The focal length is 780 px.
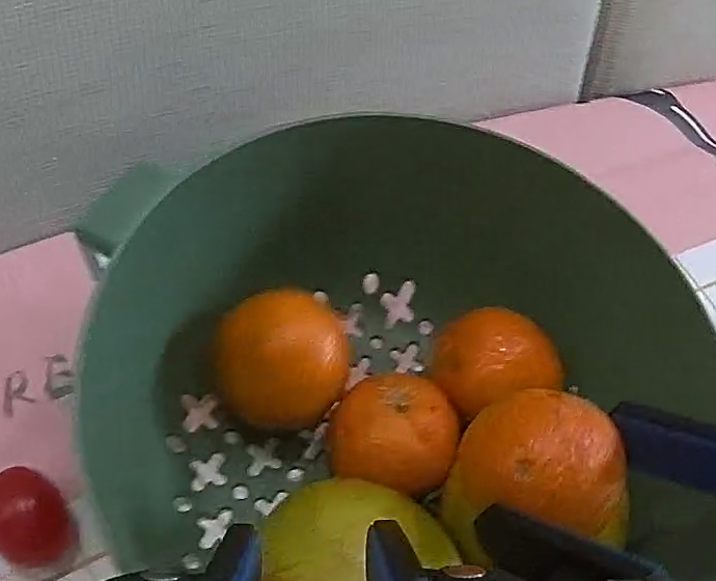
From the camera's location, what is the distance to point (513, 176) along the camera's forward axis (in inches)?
10.21

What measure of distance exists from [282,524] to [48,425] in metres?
0.100

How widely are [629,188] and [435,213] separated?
0.149m

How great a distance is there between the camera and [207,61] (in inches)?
11.93

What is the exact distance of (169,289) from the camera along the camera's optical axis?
23.2cm

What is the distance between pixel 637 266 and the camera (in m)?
0.249

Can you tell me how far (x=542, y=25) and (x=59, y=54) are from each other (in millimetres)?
243

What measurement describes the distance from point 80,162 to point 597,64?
29.4 centimetres

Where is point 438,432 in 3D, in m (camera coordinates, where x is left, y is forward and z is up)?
(-0.025, 0.237, -0.044)

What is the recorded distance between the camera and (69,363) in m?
0.266

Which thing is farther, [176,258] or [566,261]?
[566,261]

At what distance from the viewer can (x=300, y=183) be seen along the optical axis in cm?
25.0

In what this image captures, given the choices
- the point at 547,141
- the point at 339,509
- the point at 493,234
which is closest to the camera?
the point at 339,509

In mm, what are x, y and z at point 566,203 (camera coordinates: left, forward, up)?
(-71, 258, 30)

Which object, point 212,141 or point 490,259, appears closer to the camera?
point 490,259

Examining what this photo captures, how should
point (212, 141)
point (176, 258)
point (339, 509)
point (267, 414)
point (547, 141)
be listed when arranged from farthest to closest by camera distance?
point (547, 141) → point (212, 141) → point (267, 414) → point (176, 258) → point (339, 509)

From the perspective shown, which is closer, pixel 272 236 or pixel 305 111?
pixel 272 236

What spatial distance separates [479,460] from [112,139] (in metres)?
0.199

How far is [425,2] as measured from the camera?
340mm

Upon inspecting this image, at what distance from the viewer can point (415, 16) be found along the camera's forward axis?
0.342 metres

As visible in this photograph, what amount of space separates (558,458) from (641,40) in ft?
1.098

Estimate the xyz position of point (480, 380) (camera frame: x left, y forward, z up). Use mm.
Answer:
(-40, 250, -29)

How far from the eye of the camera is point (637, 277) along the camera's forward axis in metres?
0.250
